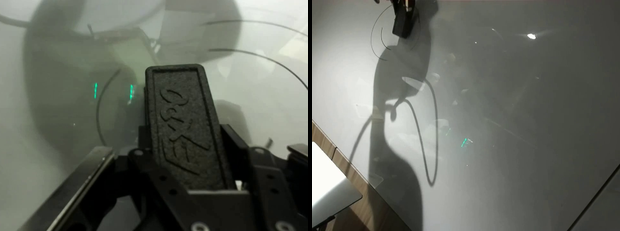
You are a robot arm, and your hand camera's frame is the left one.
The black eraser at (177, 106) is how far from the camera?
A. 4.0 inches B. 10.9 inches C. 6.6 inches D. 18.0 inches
C.
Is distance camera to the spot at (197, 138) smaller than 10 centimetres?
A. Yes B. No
B.
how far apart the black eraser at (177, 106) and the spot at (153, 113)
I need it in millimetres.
18 millimetres
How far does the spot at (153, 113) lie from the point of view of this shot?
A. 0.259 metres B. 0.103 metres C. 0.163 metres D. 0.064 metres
C.
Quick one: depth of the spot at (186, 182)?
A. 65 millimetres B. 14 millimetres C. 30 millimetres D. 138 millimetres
D.
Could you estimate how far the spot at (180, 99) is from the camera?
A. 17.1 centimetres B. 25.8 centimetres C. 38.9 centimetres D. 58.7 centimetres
A.
